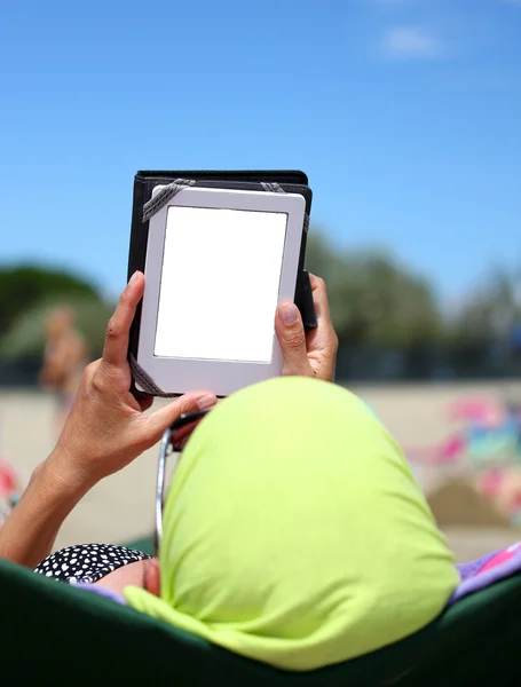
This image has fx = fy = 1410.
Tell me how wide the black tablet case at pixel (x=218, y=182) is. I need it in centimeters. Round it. 13 cm.
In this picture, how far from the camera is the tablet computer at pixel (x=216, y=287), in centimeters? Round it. 109 cm.
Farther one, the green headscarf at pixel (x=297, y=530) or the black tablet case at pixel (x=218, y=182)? The black tablet case.
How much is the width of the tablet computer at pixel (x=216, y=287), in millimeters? 105 mm.
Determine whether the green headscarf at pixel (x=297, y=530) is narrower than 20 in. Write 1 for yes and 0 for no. 1
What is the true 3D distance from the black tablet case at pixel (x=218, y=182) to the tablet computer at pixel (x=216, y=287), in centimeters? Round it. 8 cm.
